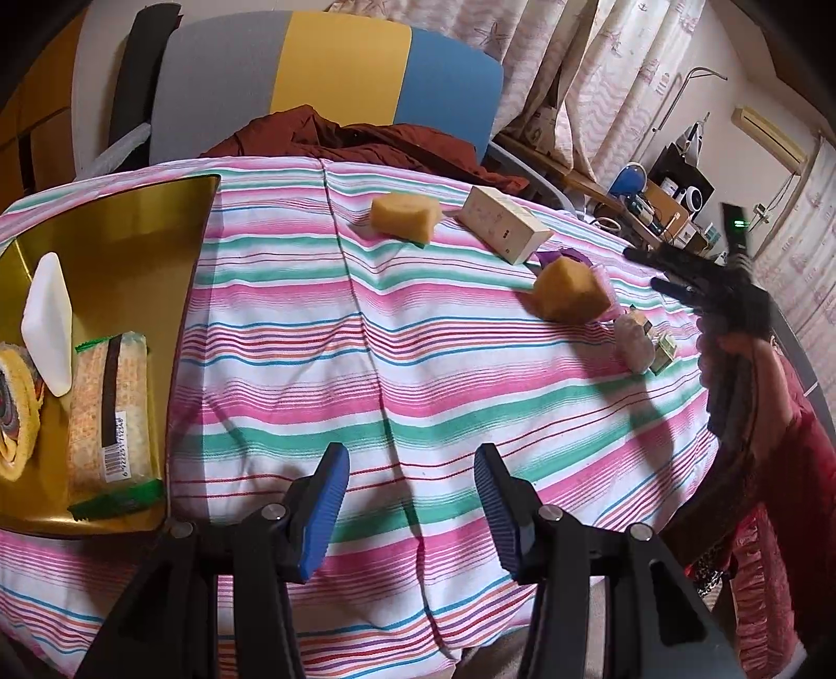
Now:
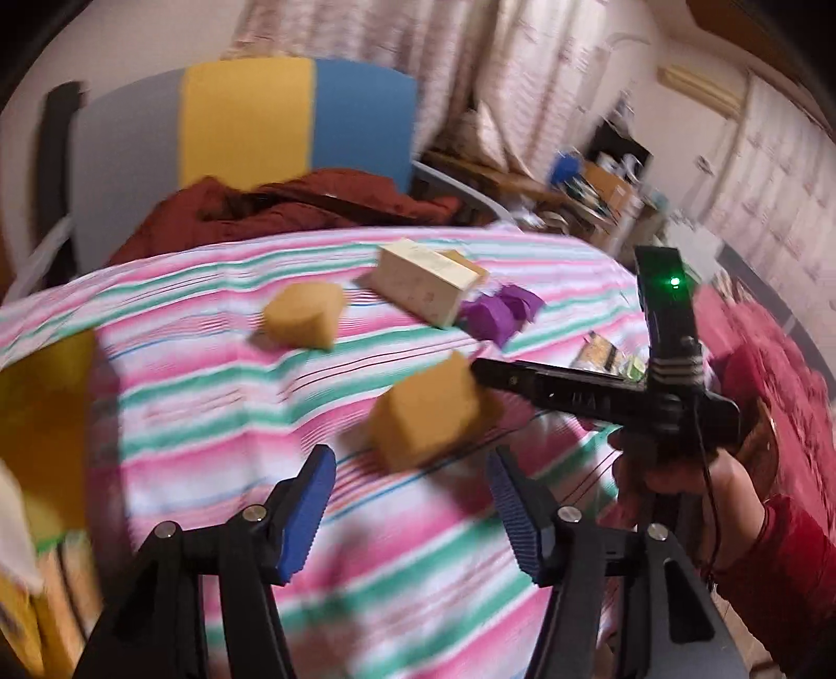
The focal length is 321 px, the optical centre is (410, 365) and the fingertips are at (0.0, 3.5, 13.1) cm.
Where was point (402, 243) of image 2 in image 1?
[485, 189]
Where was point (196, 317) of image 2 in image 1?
[299, 199]
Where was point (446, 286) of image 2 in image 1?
[523, 227]
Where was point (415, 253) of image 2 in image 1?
[498, 197]
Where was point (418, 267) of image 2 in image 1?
[501, 206]
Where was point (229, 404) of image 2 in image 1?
[331, 259]
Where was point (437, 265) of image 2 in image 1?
[516, 210]
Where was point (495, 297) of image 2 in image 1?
[559, 253]
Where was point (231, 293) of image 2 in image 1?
[332, 191]
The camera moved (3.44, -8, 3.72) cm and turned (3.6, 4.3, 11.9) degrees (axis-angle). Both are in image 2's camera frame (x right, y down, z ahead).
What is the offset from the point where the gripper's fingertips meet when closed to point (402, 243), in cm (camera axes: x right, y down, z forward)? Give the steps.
In image 1: (485, 189)
Lens distortion: too large to triangulate
Depth: about 32.8 cm
Right of the camera: about -0.9 cm
Down from the camera: about -13.2 cm
Offset = (right, down, depth) - fingertips = (-0.9, -13.2, 32.8) - (0.0, 3.5, 13.1) = (-0.9, -16.7, 19.7) cm
Between the fingers? no
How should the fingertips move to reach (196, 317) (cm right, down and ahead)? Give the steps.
In image 1: (299, 199)
Lens distortion: too large to triangulate
Depth: about 25.4 cm
Right of the camera: about -20.4 cm
Down from the camera: about -4.6 cm
Offset = (right, down, depth) - fingertips = (-20.4, -4.6, 25.4) - (0.0, 3.5, 13.1) = (-20.4, -8.1, 12.3) cm
Between the fingers? no
